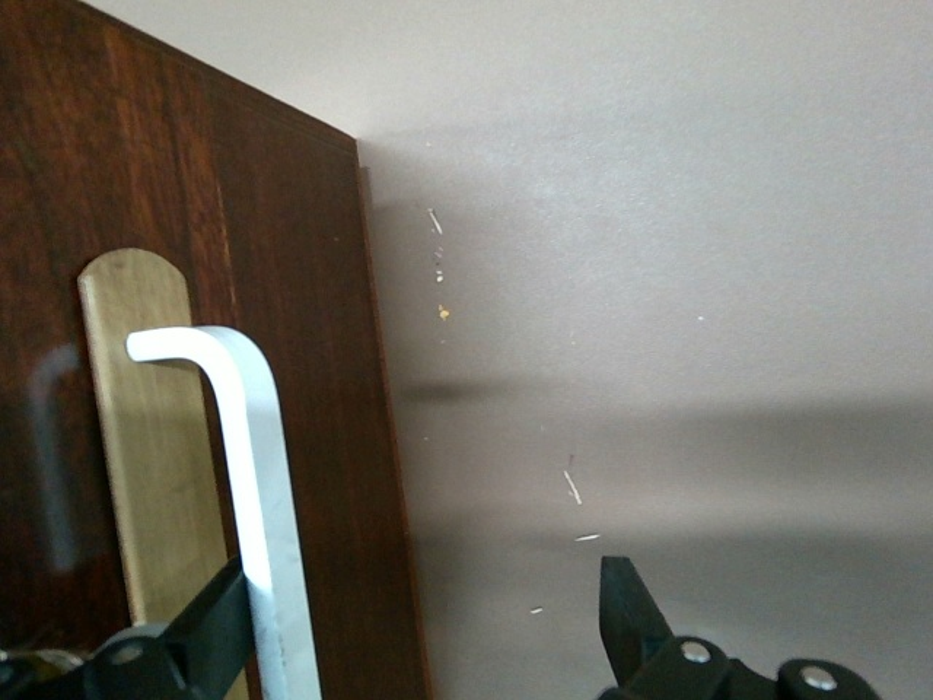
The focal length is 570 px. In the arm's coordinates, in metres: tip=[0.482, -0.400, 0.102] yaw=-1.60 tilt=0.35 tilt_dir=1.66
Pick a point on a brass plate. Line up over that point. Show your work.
Brass plate: at (147, 438)
Spot straight below the gripper: (530, 457)
Gap right in the picture ≈ -0.061 m
Gap up in the picture ≈ 0.044 m
Picture right, in the arm's axes = (cos(yaw), sin(yaw)) = (cos(-1.60), sin(-1.60)) = (-0.029, -1.000)
Picture up, in the arm's axes = (-sin(yaw), cos(yaw)) = (1.000, -0.029)
Move = gap right × picture right + gap up × picture up = -0.061 × (-0.029, -1.000) + 0.044 × (1.000, -0.029) = (0.046, 0.060) m
New position = tip + move = (0.482, -0.400) + (0.046, 0.060) = (0.528, -0.340) m
Length of the move = √(0.046² + 0.060²) = 0.076 m
Already lined up (within 0.02 m)? 0.076 ≥ 0.02, so no
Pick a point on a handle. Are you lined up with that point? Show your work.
Handle: at (257, 467)
Spot straight below the gripper: (530, 457)
Gap right in the picture ≈ -0.029 m
Gap up in the picture ≈ 0.040 m
Picture right, in the arm's axes = (cos(yaw), sin(yaw)) = (cos(-1.60), sin(-1.60)) = (-0.029, -1.000)
Picture up, in the arm's axes = (-sin(yaw), cos(yaw)) = (1.000, -0.029)
Move = gap right × picture right + gap up × picture up = -0.029 × (-0.029, -1.000) + 0.040 × (1.000, -0.029) = (0.041, 0.028) m
New position = tip + move = (0.482, -0.400) + (0.041, 0.028) = (0.523, -0.372) m
Length of the move = √(0.041² + 0.028²) = 0.050 m
Lined up (within 0.02 m)? 0.050 ≥ 0.02, so no
